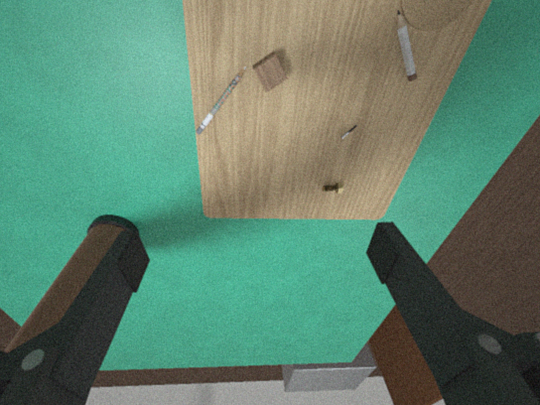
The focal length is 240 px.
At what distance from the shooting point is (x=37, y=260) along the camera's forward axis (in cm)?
49.5

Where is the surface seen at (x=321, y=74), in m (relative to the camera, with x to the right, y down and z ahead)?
(0.068, -0.174, 0.327)

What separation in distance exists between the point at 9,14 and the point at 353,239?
64.0 cm

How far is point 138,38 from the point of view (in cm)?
27.9

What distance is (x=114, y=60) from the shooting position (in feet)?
0.949

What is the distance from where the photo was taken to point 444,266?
2253 mm

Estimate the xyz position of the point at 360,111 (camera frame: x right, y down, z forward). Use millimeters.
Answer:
(135, -137, 365)

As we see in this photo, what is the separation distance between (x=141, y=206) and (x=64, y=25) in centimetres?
27.7

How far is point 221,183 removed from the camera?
1.373 ft

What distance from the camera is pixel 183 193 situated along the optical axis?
42.5cm

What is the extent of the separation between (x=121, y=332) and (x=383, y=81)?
92.0 centimetres

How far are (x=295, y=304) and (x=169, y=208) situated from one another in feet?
1.509

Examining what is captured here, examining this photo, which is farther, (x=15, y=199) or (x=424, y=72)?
(x=15, y=199)

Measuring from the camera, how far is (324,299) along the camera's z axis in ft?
2.272

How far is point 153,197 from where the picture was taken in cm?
42.3
